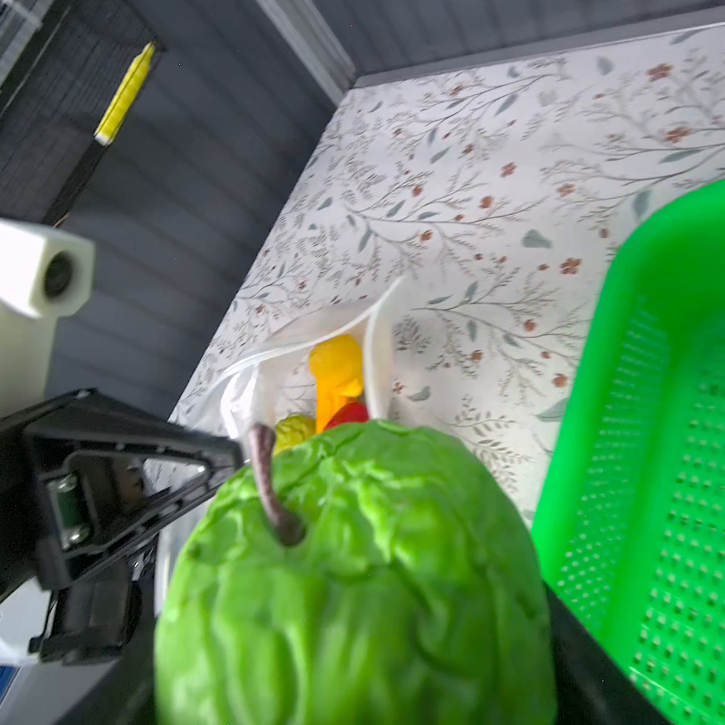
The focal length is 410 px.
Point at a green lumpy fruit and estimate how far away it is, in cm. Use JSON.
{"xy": [355, 583], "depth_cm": 5.8}
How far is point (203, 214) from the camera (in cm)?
68.2
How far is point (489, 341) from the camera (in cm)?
38.3
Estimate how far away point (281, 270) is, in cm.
63.9
